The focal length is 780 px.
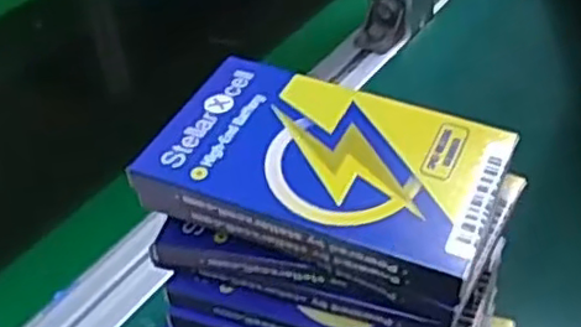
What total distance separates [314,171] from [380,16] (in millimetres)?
339

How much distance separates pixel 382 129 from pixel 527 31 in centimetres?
37.8

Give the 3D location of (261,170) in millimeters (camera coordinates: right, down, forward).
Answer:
(-10, 3, 306)

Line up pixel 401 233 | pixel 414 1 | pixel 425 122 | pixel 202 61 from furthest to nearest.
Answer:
pixel 202 61 > pixel 414 1 > pixel 425 122 > pixel 401 233

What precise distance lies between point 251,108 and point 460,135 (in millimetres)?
87

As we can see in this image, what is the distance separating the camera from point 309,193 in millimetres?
297

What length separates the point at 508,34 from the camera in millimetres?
661

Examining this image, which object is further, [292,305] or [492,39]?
[492,39]

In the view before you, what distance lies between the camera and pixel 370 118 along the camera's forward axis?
0.33 m

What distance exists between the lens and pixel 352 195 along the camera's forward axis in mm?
295

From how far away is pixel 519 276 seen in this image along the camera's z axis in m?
0.70

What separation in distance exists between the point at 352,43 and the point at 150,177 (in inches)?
13.46

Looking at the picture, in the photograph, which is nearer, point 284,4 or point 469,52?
point 469,52

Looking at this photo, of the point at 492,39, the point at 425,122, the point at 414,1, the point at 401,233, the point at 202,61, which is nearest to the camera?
the point at 401,233

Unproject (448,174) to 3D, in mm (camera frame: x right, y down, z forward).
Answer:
(61, 4, 300)

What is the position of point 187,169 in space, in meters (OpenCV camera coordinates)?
(-0.038, 0.002, 0.308)

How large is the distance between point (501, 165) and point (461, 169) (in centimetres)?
1.7

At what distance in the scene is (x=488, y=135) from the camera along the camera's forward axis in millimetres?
311

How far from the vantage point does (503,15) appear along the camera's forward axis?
68.1 cm

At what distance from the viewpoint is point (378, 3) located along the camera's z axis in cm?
61.3

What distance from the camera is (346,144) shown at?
1.029 feet

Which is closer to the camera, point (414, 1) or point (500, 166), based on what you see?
point (500, 166)

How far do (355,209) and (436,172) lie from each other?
0.120ft
